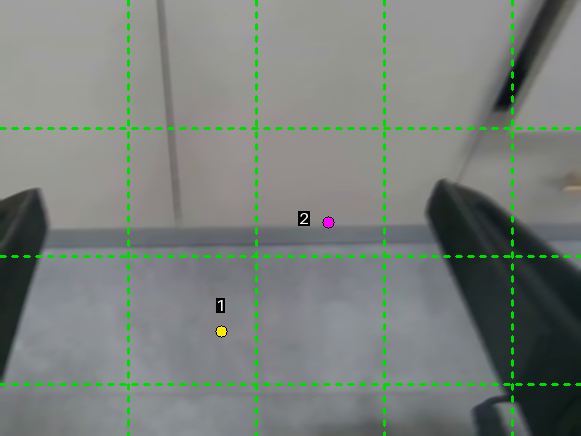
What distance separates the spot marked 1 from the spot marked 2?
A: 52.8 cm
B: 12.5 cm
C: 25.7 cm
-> C
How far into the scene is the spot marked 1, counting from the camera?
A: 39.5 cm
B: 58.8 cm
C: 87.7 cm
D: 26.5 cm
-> C
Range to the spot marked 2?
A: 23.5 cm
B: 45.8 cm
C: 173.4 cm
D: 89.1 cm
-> D
